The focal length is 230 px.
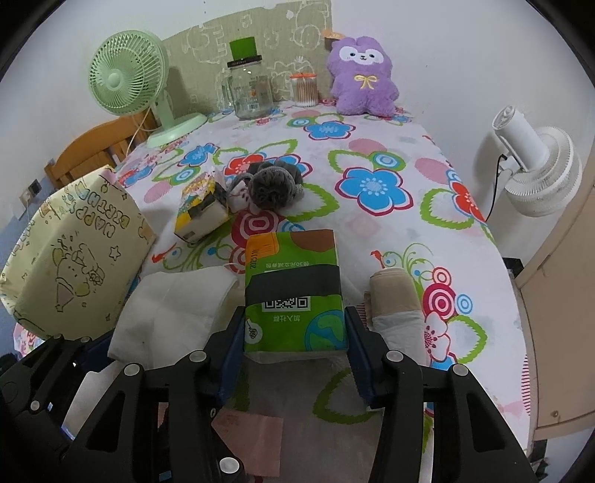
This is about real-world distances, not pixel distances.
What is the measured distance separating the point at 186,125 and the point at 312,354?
56.3 cm

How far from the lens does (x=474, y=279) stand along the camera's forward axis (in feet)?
0.467

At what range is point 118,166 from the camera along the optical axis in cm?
42.4

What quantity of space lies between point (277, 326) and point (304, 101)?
498 mm

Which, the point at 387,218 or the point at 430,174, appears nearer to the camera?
the point at 387,218

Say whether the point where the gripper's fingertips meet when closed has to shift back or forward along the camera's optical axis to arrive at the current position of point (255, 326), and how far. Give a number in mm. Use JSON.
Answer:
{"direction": "back", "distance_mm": 25}

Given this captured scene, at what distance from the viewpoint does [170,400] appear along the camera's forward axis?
5.2cm

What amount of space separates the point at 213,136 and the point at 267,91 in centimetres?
14.9

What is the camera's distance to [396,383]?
2.43 inches

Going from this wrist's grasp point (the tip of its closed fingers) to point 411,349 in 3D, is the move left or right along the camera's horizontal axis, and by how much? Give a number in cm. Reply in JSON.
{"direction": "right", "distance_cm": 6.3}

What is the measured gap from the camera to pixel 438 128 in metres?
0.469

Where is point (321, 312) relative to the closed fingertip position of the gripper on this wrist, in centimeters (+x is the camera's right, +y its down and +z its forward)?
(1.1, -1.0, -2.6)

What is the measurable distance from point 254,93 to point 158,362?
47.0cm

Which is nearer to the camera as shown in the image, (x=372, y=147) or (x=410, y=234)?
(x=410, y=234)

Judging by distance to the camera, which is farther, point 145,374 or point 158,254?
point 158,254

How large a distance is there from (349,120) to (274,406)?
1.402ft

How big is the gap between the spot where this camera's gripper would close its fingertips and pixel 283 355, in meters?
0.032

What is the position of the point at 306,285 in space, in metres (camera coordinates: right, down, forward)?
(0.005, 0.015, 0.112)

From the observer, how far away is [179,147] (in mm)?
389

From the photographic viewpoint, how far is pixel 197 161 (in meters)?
0.321

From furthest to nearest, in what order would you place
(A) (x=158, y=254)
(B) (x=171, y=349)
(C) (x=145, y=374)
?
(A) (x=158, y=254)
(B) (x=171, y=349)
(C) (x=145, y=374)

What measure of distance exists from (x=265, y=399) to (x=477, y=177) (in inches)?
32.50

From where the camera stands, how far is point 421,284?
0.149 meters

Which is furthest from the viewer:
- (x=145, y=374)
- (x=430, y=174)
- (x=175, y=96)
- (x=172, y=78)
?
(x=175, y=96)

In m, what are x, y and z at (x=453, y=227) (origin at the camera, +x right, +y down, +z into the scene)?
(0.149, -0.025, 0.177)

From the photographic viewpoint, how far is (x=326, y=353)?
9.7 cm

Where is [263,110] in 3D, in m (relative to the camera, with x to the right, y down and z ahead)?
(-0.067, -0.299, 0.403)
